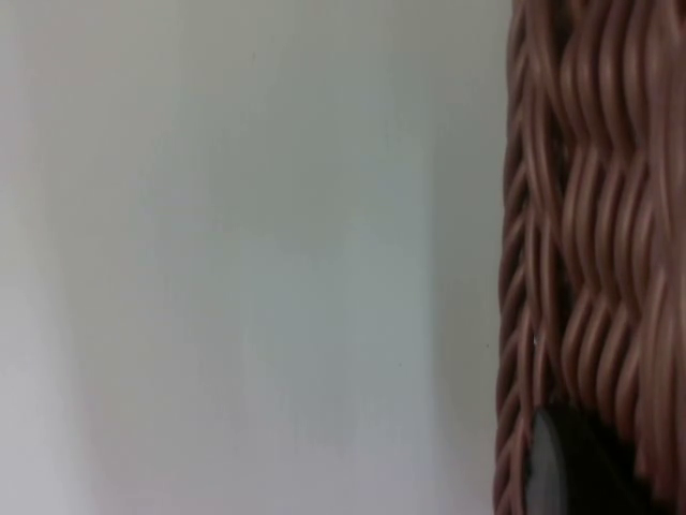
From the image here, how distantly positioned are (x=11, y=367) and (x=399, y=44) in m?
0.160

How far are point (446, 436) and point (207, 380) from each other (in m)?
0.105

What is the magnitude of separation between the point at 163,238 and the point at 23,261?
0.040 m

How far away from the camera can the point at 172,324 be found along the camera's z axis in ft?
0.701

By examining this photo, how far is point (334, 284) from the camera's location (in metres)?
0.234

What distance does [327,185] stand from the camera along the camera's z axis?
0.226 meters

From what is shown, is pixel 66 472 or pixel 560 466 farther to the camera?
pixel 66 472

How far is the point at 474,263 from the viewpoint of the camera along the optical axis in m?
0.256

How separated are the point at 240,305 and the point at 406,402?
0.080 metres

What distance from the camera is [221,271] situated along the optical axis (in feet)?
0.714

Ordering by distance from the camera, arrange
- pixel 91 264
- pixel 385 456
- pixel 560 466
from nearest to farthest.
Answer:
pixel 560 466, pixel 91 264, pixel 385 456

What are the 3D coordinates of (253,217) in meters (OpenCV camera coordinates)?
(-0.031, -0.017, 0.219)

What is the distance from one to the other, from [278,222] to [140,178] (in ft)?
0.151

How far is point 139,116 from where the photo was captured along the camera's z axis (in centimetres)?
19.8

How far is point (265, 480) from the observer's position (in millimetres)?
239

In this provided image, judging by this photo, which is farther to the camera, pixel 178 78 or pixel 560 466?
pixel 178 78

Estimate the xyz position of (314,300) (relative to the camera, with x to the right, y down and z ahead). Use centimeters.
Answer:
(-1.2, 1.1, 23.3)

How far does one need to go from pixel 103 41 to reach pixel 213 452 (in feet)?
0.446

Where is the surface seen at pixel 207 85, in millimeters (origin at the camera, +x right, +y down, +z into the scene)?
(-43, -57, 205)

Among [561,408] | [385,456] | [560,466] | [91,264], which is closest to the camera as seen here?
[560,466]

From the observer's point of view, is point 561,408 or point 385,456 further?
point 385,456

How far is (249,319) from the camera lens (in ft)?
0.738

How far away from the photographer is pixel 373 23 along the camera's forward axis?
8.63 inches
